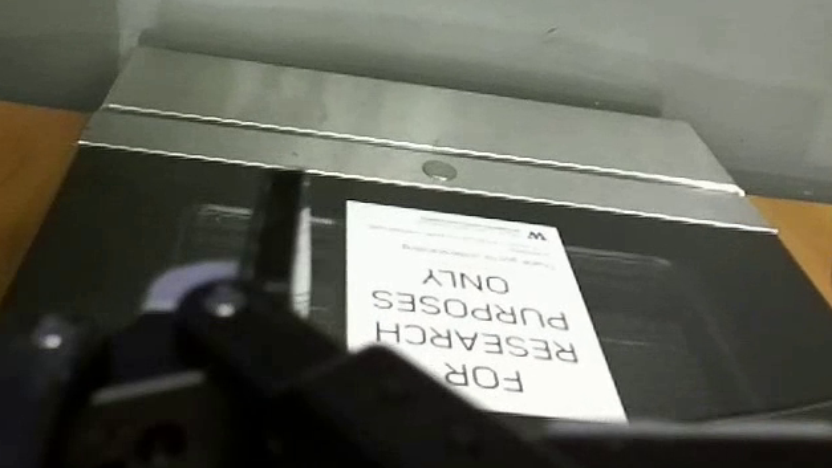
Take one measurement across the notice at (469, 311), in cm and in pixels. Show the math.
Real span ≈ 21.8 cm
Endpoints: (345, 295), (593, 327)
Span in pixels = √((593 − 345)² + (327 − 295)²) = 250 px
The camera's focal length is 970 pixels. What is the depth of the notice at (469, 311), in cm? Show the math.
Depth = focal length × real span / span in pixels = 970 × 21.8 / 250 = 84.6 cm
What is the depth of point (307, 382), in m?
0.093
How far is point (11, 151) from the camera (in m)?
1.143
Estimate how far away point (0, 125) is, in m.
1.200
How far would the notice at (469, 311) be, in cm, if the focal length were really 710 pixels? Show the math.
Depth = focal length × real span / span in pixels = 710 × 21.8 / 250 = 61.9 cm
